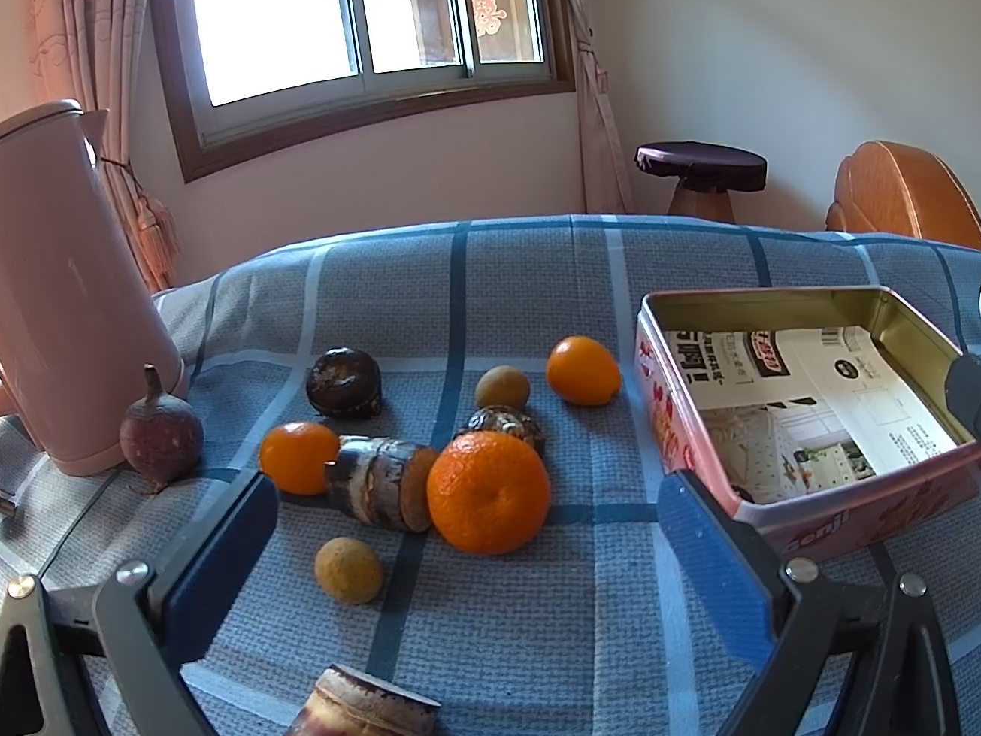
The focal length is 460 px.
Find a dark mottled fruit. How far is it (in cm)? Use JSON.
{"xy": [159, 430], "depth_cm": 20.2}
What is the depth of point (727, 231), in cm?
28.1
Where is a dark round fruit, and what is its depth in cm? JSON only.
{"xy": [343, 379], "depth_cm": 24.8}
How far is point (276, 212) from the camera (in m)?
1.065
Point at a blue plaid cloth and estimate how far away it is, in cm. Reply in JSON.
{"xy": [581, 670], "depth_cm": 12.3}
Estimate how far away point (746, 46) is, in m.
1.603
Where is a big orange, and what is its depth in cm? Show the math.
Pixel: (488, 484)
Endpoints: (427, 493), (549, 493)
Size in pixels = 549 − 427 = 122 px
Real size ≈ 4.5 cm
Distance from the camera = focal length × real size ÷ size in pixels = 460 × 4.5 ÷ 122 = 17.0 cm
